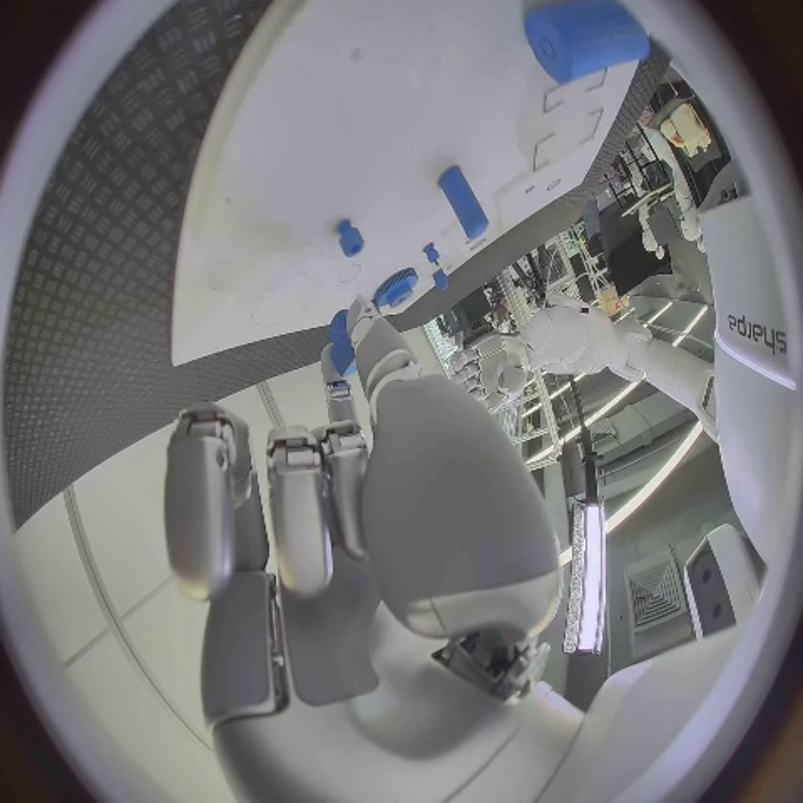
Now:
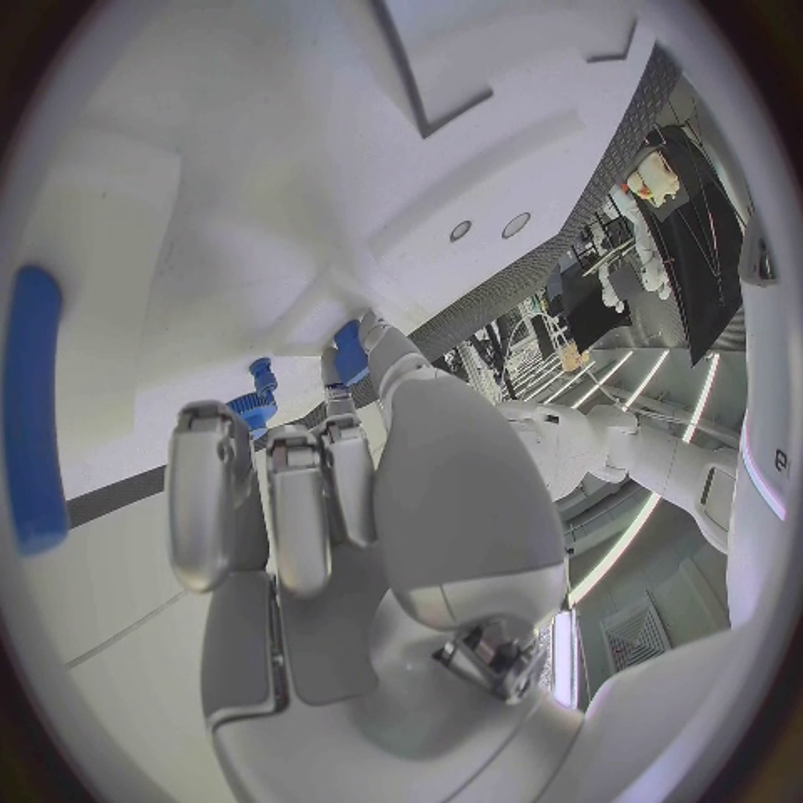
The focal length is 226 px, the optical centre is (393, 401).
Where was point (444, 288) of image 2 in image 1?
[512, 217]
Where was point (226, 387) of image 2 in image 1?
[407, 257]
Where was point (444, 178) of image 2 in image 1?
[526, 172]
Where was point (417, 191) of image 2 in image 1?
[516, 176]
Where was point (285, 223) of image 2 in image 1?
[480, 183]
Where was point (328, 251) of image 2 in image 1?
[483, 195]
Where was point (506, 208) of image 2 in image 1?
[548, 179]
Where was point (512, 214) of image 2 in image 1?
[551, 181]
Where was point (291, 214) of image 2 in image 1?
[483, 181]
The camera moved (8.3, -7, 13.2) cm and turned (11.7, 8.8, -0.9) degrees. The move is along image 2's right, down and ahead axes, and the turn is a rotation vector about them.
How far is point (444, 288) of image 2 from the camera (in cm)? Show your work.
Same point in image 1: (512, 217)
Lens distortion: too large to triangulate
Estimated depth: about 16.8 cm
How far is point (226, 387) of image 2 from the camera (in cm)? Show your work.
Same point in image 1: (407, 257)
Lens distortion: too large to triangulate
Estimated depth: about 11.7 cm
